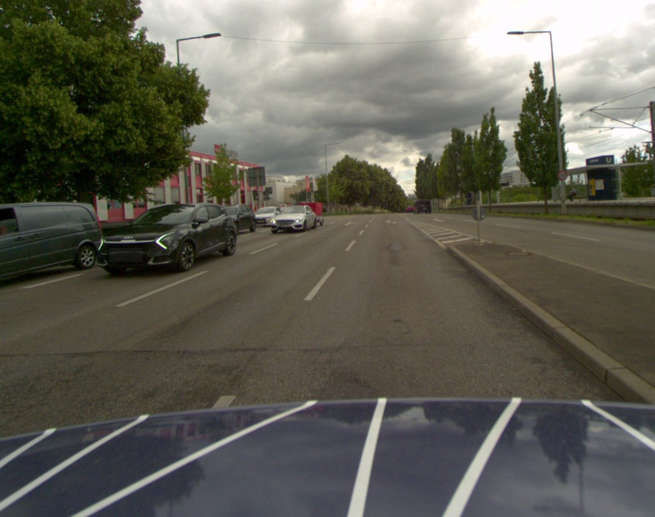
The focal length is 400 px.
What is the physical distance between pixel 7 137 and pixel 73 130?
3.85 metres

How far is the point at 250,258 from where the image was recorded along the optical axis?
497 inches

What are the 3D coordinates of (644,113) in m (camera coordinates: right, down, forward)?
(20.54, -9.18, 21.94)

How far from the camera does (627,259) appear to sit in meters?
8.80

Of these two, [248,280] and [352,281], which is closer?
[352,281]

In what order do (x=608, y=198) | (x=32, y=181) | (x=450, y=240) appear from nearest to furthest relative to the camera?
(x=450, y=240)
(x=32, y=181)
(x=608, y=198)

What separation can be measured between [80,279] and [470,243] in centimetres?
1125

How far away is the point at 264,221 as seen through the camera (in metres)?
29.3

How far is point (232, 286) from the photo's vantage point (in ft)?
28.3

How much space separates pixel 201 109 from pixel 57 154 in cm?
604

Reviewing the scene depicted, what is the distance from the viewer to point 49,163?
1410 centimetres

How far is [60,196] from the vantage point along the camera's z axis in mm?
17534

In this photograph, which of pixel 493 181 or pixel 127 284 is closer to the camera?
pixel 127 284

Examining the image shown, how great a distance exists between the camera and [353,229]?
2272 centimetres

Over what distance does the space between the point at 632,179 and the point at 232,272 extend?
48.9m

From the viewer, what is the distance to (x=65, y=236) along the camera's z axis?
11.0 metres

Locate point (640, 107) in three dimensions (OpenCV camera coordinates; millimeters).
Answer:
(20273, -9523, 21879)

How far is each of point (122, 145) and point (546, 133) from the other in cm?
2285

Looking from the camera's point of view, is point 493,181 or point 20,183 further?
point 493,181

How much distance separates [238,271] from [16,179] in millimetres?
9511

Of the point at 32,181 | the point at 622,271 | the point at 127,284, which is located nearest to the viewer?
the point at 622,271

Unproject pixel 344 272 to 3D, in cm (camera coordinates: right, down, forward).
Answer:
(48, 29, 932)

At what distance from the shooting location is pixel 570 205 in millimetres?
30526
